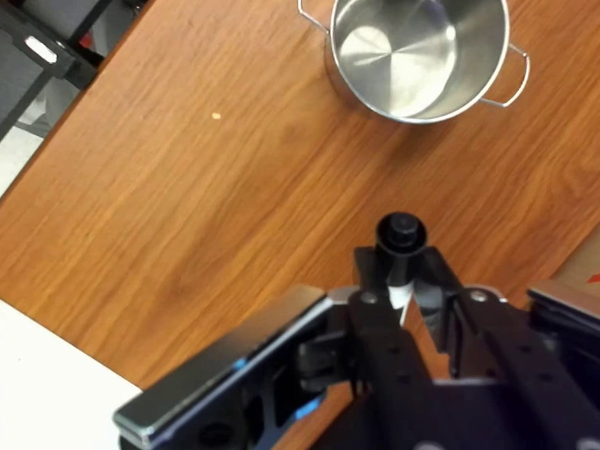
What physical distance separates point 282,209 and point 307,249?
0.034 metres

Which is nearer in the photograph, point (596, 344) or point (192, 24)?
point (596, 344)

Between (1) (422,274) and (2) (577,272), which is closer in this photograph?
(1) (422,274)

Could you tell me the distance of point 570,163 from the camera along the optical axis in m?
0.322

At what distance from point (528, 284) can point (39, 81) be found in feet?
1.226

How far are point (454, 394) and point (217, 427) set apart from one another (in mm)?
48

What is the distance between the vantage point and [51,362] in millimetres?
1006

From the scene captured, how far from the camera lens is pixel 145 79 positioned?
29.8 centimetres

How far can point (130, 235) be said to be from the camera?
31.8 cm

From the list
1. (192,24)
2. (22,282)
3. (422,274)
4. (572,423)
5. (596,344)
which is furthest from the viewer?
(22,282)

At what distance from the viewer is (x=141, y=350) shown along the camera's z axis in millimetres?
334

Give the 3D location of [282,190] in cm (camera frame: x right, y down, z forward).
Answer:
(-1.2, -2.4, 31.7)

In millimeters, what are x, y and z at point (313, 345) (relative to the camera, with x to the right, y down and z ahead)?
(4, 31, 118)

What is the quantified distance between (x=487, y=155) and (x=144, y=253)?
0.249 meters

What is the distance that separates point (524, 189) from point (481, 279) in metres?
0.073

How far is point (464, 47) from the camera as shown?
0.290 metres

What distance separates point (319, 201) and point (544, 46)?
0.613 feet

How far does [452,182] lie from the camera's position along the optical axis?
321 millimetres

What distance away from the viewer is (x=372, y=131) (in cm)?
31.2

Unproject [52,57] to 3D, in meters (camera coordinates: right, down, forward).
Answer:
(-0.142, -0.096, 0.273)

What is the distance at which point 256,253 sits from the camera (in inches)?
12.76

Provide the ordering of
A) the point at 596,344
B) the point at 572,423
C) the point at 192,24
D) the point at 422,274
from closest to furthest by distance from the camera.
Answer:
the point at 572,423 < the point at 596,344 < the point at 422,274 < the point at 192,24

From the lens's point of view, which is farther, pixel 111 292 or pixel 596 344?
pixel 111 292
